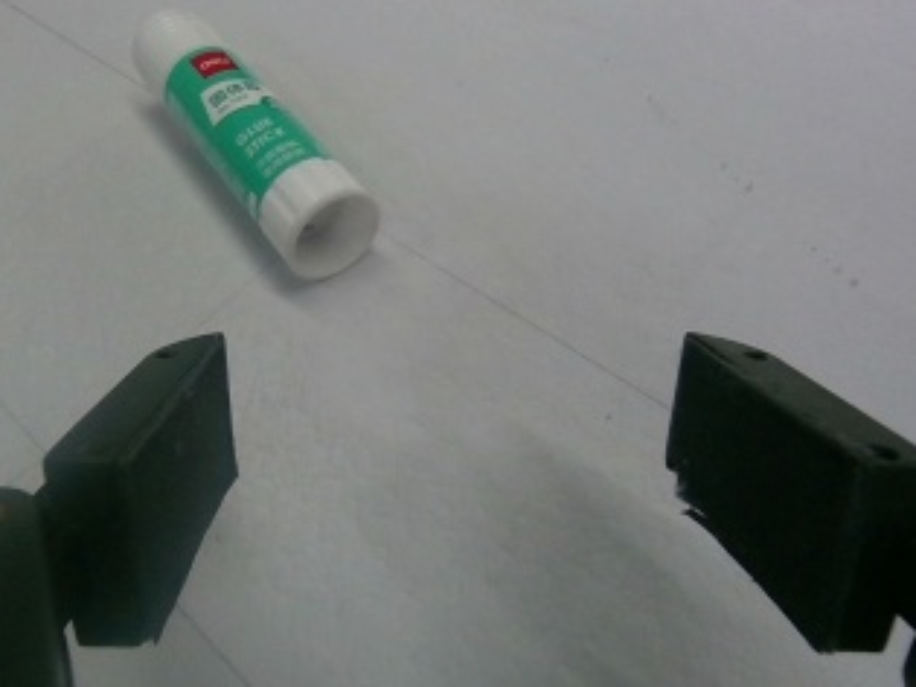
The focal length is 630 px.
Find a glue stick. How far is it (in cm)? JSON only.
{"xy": [306, 199], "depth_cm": 14.1}
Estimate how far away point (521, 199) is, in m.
0.17
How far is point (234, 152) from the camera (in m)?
0.15
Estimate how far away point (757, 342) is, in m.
0.14
